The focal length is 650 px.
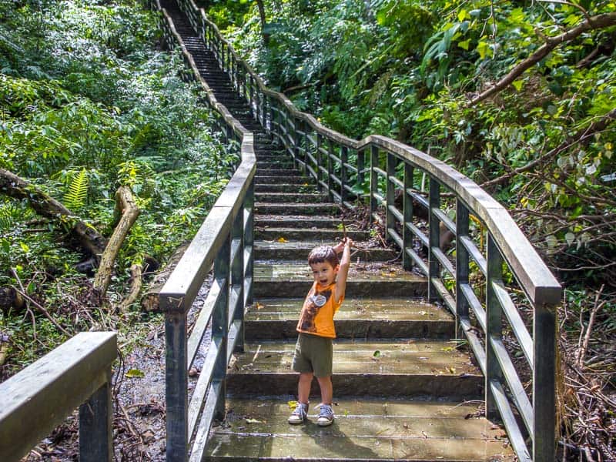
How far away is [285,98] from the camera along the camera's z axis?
12.4 m

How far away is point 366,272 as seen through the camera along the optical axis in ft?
18.3

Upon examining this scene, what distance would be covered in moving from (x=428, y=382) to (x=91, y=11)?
53.0 feet

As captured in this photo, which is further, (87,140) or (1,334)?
(87,140)

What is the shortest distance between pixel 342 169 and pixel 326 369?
4.77 meters

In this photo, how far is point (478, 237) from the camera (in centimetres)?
510

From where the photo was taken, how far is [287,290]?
5.18 m

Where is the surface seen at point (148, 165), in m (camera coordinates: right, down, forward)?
(-1.99, -0.81, 8.16)

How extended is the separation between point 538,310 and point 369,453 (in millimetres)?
1182

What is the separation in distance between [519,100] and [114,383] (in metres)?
4.19

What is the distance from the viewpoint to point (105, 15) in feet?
57.0

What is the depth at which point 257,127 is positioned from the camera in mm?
14352

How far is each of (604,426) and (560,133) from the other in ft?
7.70

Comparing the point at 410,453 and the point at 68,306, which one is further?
the point at 68,306

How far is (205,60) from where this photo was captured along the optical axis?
20.7 meters

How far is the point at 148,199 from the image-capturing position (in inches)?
292

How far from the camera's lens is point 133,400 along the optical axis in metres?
3.79

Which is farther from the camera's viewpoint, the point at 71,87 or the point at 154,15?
the point at 154,15

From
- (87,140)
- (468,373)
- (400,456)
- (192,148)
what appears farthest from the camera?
(192,148)

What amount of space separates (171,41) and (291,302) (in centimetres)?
1862

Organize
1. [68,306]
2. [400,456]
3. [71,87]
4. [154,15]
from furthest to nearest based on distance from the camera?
[154,15] → [71,87] → [68,306] → [400,456]

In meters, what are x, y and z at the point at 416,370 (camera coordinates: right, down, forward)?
(0.66, 0.85, 3.96)

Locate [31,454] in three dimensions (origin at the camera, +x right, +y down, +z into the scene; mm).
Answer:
(-1275, 1030, 3010)
